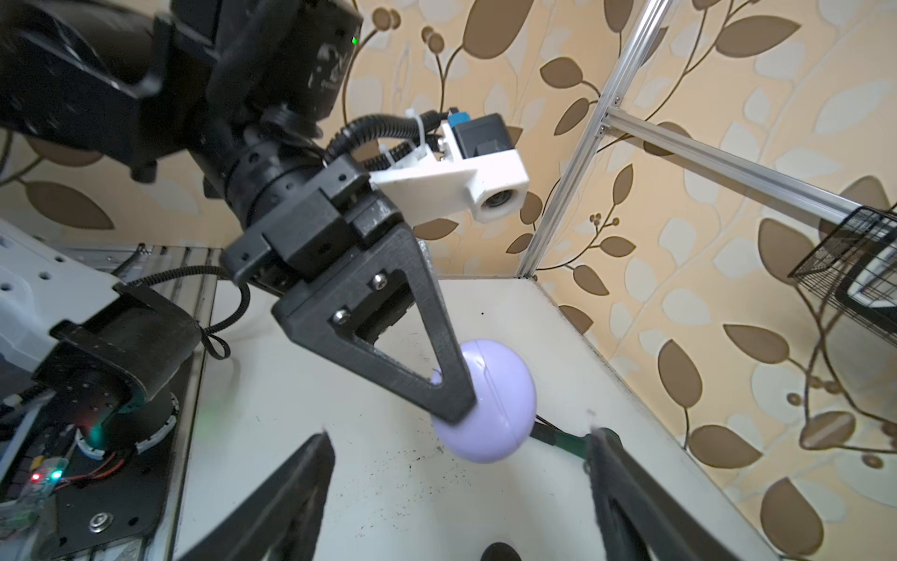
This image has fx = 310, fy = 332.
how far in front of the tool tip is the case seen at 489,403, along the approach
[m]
0.036 m
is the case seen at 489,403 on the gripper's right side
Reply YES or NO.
YES
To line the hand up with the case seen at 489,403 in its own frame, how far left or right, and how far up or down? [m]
0.015 m right, 0.022 m down
